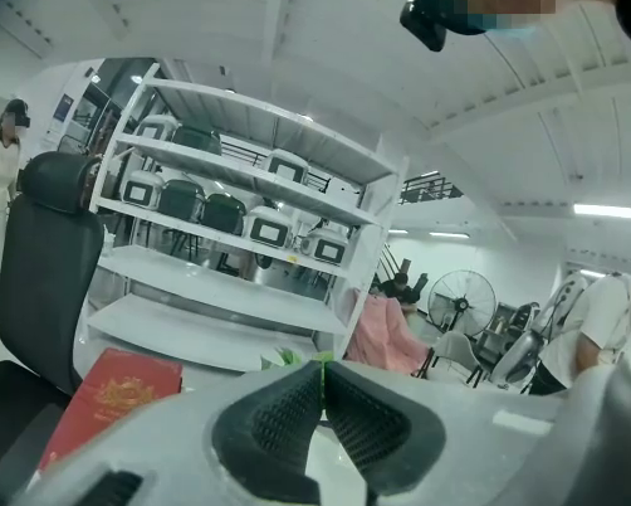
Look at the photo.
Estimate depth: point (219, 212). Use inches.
approximately 48.1 in
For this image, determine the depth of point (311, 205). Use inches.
approximately 56.5 in
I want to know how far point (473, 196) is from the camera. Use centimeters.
approximately 237.5 cm
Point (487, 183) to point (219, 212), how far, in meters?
approximately 3.590 m
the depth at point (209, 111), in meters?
approximately 1.136 m
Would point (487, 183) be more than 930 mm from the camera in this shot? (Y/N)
Y
